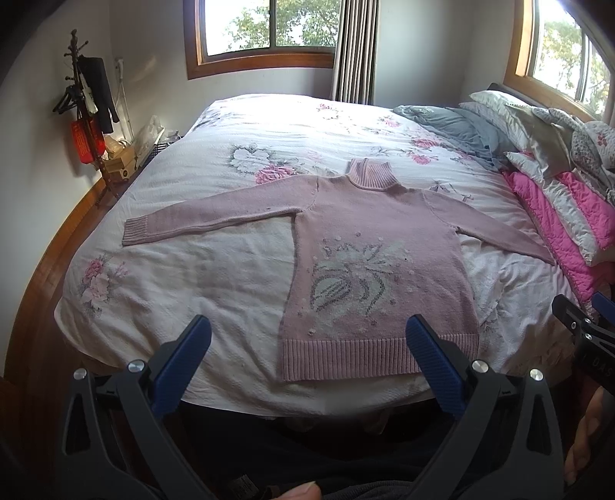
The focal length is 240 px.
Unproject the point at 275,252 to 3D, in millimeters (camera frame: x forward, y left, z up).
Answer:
(494, 70, 4)

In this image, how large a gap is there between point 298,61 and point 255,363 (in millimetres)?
2220

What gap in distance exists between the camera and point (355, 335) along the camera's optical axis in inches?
16.71

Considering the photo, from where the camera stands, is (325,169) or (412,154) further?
(412,154)

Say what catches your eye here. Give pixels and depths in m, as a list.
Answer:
- floral bedspread (215,269): 0.458 m

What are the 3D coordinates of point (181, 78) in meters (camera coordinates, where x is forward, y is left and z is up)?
(1.575, 1.246, 1.708)

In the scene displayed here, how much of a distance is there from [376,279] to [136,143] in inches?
108.52

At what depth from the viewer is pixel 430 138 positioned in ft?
3.21

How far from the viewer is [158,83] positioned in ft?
5.08

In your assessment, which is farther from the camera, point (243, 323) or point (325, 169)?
point (325, 169)

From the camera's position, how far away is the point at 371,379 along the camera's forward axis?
0.40 metres

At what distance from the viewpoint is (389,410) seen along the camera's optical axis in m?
0.46

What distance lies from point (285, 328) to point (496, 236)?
2.229ft

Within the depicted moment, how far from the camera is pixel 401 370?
0.40 metres

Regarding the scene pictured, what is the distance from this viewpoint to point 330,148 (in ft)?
2.67

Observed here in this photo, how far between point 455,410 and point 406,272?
0.46 m

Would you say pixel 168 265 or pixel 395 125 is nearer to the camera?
pixel 168 265

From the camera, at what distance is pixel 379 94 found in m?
1.70
